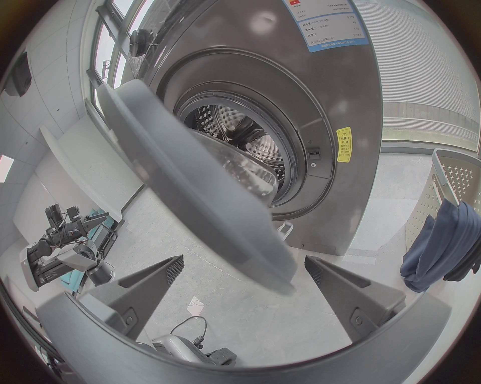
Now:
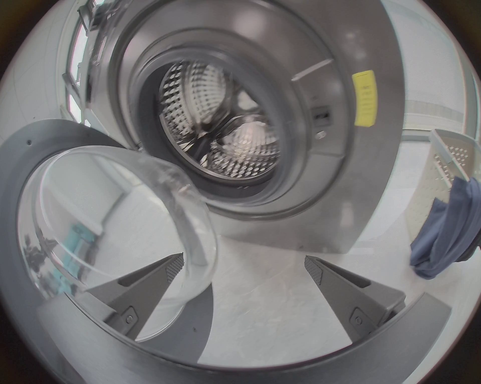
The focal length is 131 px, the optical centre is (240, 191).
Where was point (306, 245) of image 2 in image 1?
[306, 244]
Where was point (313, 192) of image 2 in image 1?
[310, 201]
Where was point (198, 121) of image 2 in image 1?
[224, 129]
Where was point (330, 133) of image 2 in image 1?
[320, 164]
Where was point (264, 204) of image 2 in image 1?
[274, 206]
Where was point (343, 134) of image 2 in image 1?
[328, 165]
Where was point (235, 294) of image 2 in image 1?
[241, 281]
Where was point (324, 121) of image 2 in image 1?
[316, 156]
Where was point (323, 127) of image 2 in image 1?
[315, 160]
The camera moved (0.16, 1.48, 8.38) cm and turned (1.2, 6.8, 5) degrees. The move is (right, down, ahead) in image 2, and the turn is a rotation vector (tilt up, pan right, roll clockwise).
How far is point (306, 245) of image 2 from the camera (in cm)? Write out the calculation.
Match in image 1: (306, 244)
Lens distortion: too large to triangulate
Estimated depth ≈ 37.0 cm
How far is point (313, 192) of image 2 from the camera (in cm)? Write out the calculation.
Match in image 1: (310, 201)
Lens distortion: too large to triangulate
Estimated depth ≈ 19.5 cm
